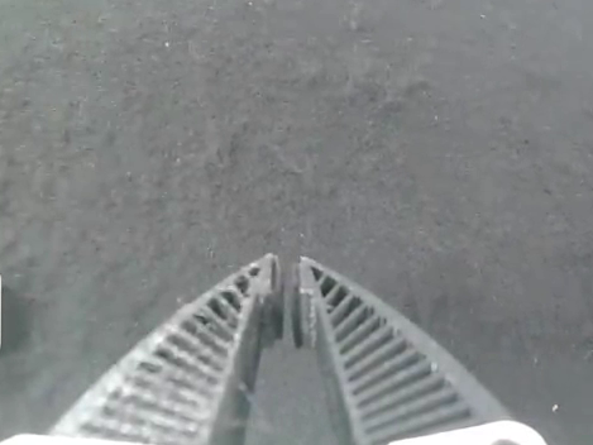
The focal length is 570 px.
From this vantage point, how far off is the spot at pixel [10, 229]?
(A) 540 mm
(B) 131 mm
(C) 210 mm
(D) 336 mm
C

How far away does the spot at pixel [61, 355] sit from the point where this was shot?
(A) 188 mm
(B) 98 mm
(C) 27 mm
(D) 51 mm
A

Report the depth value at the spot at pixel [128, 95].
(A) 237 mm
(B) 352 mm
A

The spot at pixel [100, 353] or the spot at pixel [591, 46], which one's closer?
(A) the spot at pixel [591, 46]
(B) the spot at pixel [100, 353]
B

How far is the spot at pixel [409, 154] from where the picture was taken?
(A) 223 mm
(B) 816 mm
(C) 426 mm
A

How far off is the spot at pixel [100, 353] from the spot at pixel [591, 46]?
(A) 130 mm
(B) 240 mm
B

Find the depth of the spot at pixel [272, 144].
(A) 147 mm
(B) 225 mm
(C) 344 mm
B

